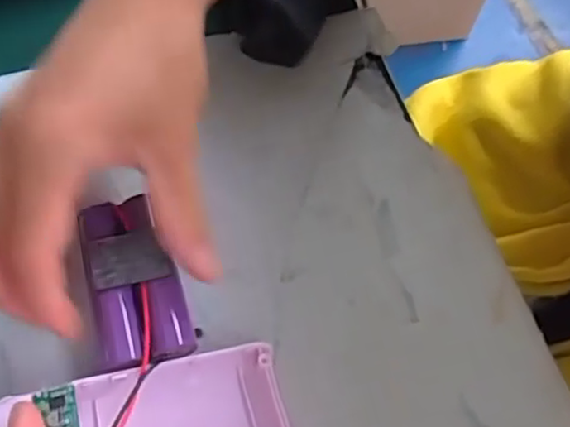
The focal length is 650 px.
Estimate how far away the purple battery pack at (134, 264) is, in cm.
26.0
